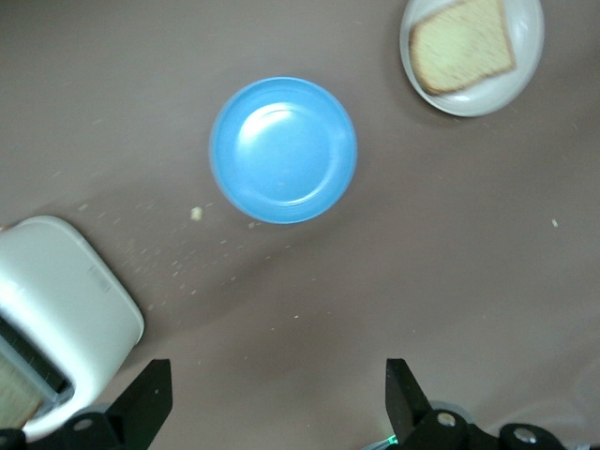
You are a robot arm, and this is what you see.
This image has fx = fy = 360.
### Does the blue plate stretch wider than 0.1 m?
yes

